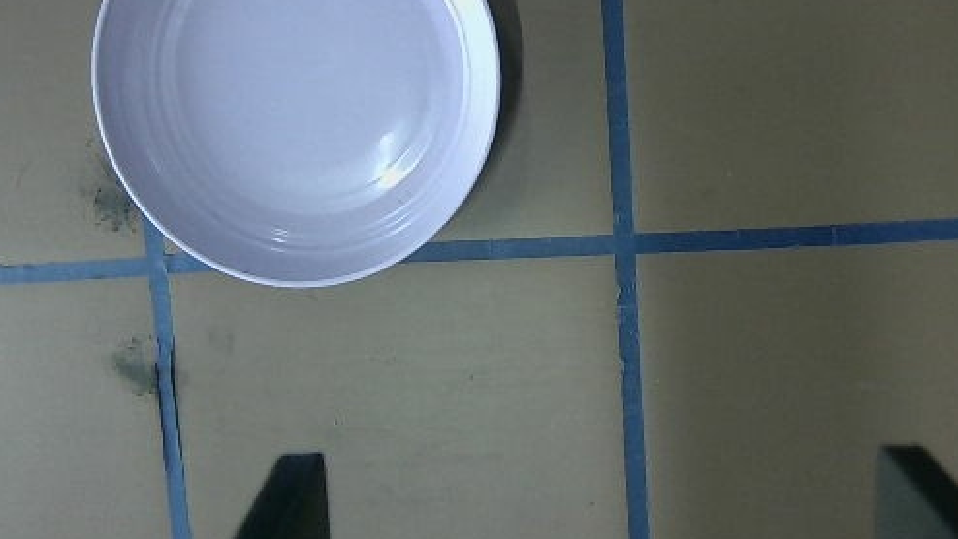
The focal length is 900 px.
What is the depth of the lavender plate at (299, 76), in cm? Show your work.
Actual size ~ 19.7 cm
Edges: (92, 74), (501, 74)
Size in pixels = 501 - 92 = 409 px
Depth = focal length * actual size / size in pixels = 900 * 19.7 / 409 = 43.3 cm
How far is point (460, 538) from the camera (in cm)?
45.5
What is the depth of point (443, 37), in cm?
43.0
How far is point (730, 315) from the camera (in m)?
0.429
